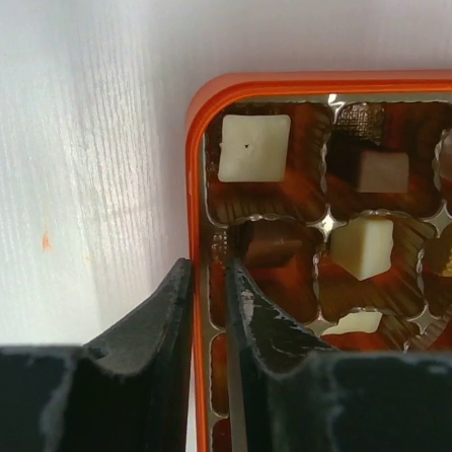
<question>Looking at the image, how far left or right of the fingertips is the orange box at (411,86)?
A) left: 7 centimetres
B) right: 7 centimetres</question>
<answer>B</answer>
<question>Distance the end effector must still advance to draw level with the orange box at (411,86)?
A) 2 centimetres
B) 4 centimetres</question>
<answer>B</answer>
